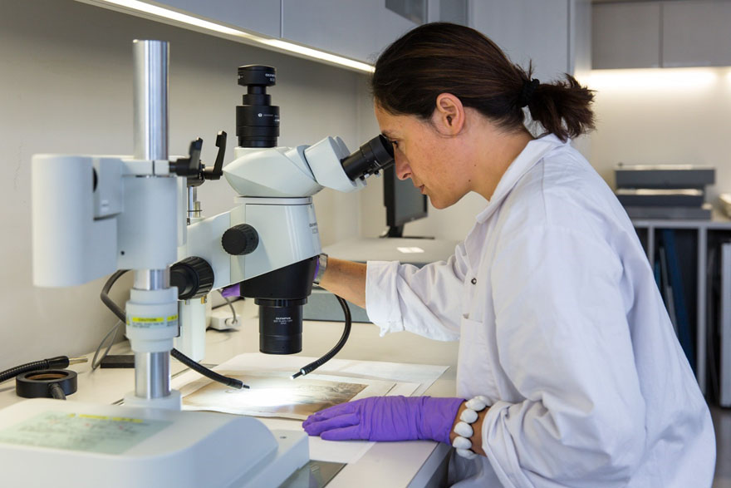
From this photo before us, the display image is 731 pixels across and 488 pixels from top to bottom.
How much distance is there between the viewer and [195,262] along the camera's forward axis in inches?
41.9

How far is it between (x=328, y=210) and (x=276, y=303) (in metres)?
1.48

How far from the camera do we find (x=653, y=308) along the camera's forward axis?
1.05 m

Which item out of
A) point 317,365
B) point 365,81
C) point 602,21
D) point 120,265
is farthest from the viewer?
point 602,21

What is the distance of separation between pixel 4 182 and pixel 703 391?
319 cm

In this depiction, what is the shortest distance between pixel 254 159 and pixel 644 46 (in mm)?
3568

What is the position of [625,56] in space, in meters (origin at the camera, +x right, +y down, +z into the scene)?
(1.41, -1.02, 4.15)

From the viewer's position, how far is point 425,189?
1.30 m

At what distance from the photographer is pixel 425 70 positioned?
1.17 m

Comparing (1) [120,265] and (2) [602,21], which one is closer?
(1) [120,265]

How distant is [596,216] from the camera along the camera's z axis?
3.36 feet

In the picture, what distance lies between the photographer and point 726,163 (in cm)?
419

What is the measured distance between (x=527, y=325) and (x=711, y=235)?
3372 mm

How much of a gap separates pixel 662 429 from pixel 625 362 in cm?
20

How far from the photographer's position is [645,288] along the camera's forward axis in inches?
41.3

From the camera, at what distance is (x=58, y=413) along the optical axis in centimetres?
82

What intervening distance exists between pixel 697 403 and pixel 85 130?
118 cm

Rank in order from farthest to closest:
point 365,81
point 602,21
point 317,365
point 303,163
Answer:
point 602,21 > point 365,81 > point 317,365 > point 303,163

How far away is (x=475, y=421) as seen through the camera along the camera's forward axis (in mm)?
1074

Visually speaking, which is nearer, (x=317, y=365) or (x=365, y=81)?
(x=317, y=365)

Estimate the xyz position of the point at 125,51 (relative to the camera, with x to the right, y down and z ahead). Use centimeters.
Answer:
(-49, -39, 156)

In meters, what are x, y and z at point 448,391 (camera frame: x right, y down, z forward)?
(0.14, 0.25, 1.31)

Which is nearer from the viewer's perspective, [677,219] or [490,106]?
[490,106]
